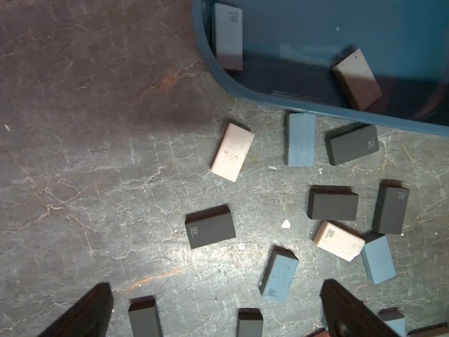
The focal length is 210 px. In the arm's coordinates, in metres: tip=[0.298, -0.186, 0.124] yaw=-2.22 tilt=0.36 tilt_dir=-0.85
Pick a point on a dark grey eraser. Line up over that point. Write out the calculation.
Dark grey eraser: at (143, 312)
Where the gripper would land: (208, 213)
Offset right in the picture ≈ -0.063 m
Offset up in the picture ≈ -0.089 m
Picture right, in the arm's axes = (cos(yaw), sin(yaw)) = (cos(-2.22), sin(-2.22)) = (-0.605, -0.797)
Picture up, in the arm's axes = (-sin(yaw), cos(yaw)) = (0.797, -0.605)
Move = offset right × picture right + offset up × picture up = -0.063 × (-0.605, -0.797) + (-0.089) × (0.797, -0.605) = (-0.033, 0.104) m
Target = tip + move = (0.298, -0.186) + (-0.033, 0.104) = (0.265, -0.082) m
Length of the move = √((-0.033)² + 0.104²) = 0.109 m
Lined up before the move (within 0.02 m)? 0.109 ≥ 0.02, so no
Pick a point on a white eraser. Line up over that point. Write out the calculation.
White eraser: at (236, 141)
Where the gripper would land: (208, 213)
Offset right in the picture ≈ 0.026 m
Offset up in the picture ≈ 0.062 m
Picture right, in the arm's axes = (cos(yaw), sin(yaw)) = (cos(-2.22), sin(-2.22)) = (-0.605, -0.797)
Picture up, in the arm's axes = (-sin(yaw), cos(yaw)) = (0.797, -0.605)
Move = offset right × picture right + offset up × picture up = 0.026 × (-0.605, -0.797) + 0.062 × (0.797, -0.605) = (0.034, -0.058) m
Target = tip + move = (0.298, -0.186) + (0.034, -0.058) = (0.332, -0.244) m
Length of the move = √(0.034² + (-0.058)²) = 0.067 m
Lined up before the move (within 0.02 m)? 0.067 ≥ 0.02, so no
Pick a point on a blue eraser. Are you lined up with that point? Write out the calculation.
Blue eraser: at (300, 121)
Where the gripper would land: (208, 213)
Offset right in the picture ≈ 0.084 m
Offset up in the picture ≈ 0.078 m
Picture right, in the arm's axes = (cos(yaw), sin(yaw)) = (cos(-2.22), sin(-2.22)) = (-0.605, -0.797)
Picture up, in the arm's axes = (-sin(yaw), cos(yaw)) = (0.797, -0.605)
Move = offset right × picture right + offset up × picture up = 0.084 × (-0.605, -0.797) + 0.078 × (0.797, -0.605) = (0.011, -0.114) m
Target = tip + move = (0.298, -0.186) + (0.011, -0.114) = (0.309, -0.300) m
Length of the move = √(0.011² + (-0.114)²) = 0.115 m
Lined up (within 0.02 m)? 0.115 ≥ 0.02, so no
